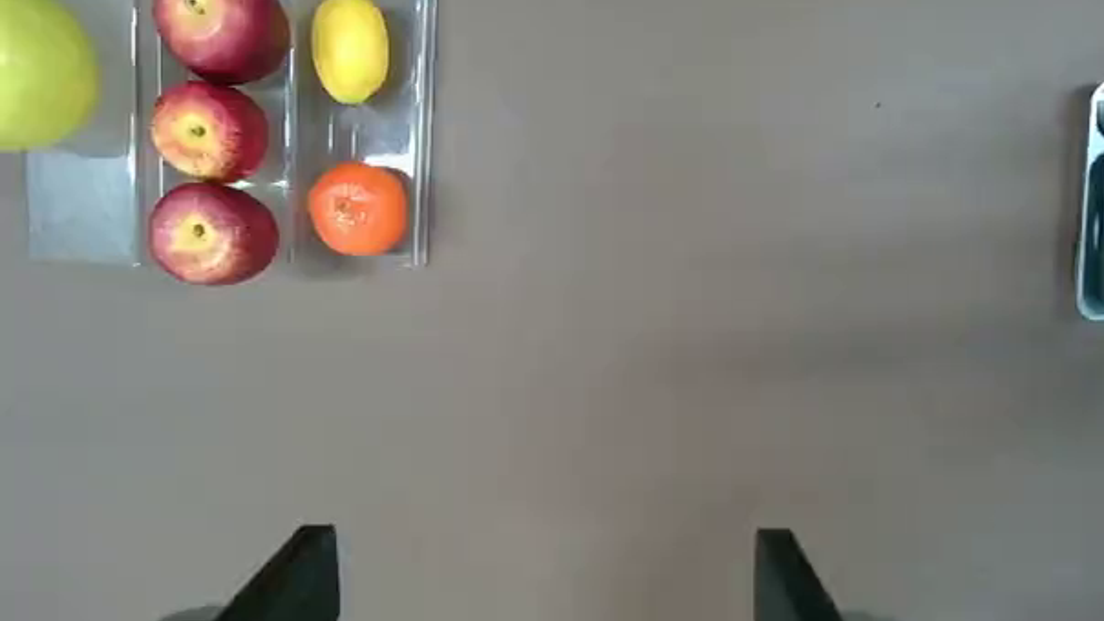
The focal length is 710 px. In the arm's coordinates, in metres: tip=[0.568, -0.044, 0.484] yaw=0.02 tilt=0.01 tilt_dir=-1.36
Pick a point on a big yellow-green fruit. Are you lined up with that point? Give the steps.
Big yellow-green fruit: pixel (46, 64)
Spot straight below the gripper: (587, 294)
Gap right in the picture ≈ -0.308 m
Gap up in the picture ≈ 0.161 m
Picture right, in the arm's axes = (cos(yaw), sin(yaw)) = (cos(0.02), sin(0.02)) = (1.000, 0.020)
Picture up, in the arm's axes = (-sin(yaw), cos(yaw)) = (-0.020, 1.000)
Move = gap right · picture right + gap up · picture up = -0.308 · (1.000, 0.020) + 0.161 · (-0.020, 1.000) = (-0.311, 0.155) m
Goal = tip + move = (0.568, -0.044) + (-0.311, 0.155) = (0.257, 0.111) m
Distance to move = √((-0.311)² + 0.155²) = 0.347 m
Lined up (within 0.02 m)? 0.347 ≥ 0.02, so no
